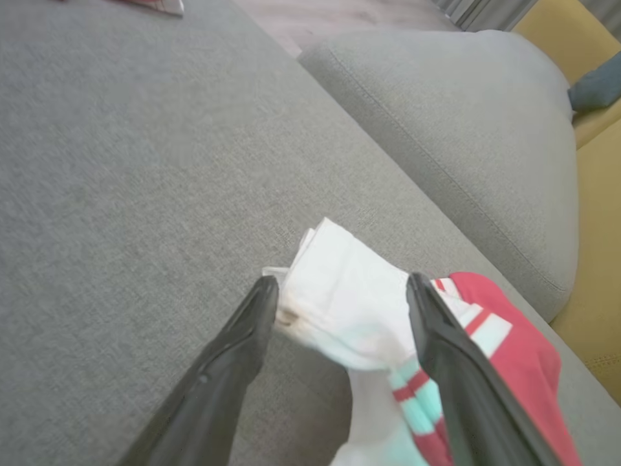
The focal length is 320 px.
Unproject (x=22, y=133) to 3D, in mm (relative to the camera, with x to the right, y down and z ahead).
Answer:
(-121, -42, 143)

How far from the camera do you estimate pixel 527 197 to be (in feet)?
1.494

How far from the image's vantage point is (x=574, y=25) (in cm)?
189.4

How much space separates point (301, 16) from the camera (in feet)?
4.321

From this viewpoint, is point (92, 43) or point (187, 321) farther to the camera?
point (92, 43)

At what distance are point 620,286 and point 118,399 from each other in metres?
0.593

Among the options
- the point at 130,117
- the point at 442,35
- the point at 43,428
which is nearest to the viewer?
the point at 43,428

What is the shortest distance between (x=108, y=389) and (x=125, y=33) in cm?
20.8

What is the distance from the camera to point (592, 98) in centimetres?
123.6

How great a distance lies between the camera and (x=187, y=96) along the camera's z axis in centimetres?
20.2

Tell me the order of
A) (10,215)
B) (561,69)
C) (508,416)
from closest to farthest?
(508,416) < (10,215) < (561,69)

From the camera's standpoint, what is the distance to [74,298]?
4.59 inches

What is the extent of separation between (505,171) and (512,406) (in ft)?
1.622

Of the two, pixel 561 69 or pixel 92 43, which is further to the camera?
pixel 561 69

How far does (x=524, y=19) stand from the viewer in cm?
208.5

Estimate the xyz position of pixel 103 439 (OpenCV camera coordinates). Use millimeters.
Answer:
(-65, 64, 98)

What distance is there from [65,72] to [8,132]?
49mm

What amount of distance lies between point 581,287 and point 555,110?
84.5cm

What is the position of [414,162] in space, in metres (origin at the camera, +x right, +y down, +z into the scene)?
(0.144, -0.096, 0.437)

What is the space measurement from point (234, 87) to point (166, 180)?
10.4 centimetres

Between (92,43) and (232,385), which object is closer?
(232,385)

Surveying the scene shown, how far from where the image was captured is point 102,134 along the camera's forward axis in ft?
0.524

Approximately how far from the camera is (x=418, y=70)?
0.501 meters
